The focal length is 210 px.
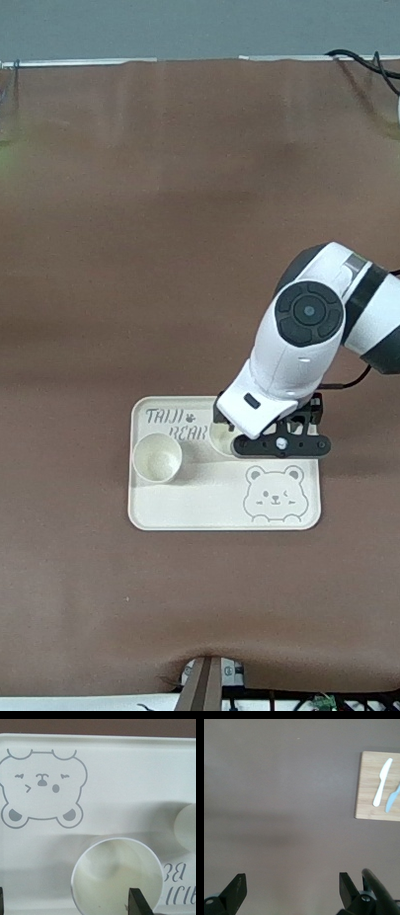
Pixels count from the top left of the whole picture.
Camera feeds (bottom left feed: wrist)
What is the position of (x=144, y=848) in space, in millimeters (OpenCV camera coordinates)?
(39, 27, 187)

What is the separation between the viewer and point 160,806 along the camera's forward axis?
0.262 meters

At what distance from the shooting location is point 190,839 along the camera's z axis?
22.5 centimetres

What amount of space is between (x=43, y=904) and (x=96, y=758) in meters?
0.183

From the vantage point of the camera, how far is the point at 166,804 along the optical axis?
0.864ft

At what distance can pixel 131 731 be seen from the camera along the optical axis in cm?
25.6

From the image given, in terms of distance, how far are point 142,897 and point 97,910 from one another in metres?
0.071

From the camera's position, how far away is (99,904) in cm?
20.8

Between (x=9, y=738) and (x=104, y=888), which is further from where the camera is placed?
(x=104, y=888)

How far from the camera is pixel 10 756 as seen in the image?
9.13 inches

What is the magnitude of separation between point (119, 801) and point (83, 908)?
0.422 feet

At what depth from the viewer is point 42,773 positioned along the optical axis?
0.784 feet

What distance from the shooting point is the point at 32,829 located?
0.787ft

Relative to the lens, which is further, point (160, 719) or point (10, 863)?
point (160, 719)

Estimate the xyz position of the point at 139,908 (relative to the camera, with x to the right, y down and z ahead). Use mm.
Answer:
(24, 53, 125)

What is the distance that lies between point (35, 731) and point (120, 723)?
100 millimetres
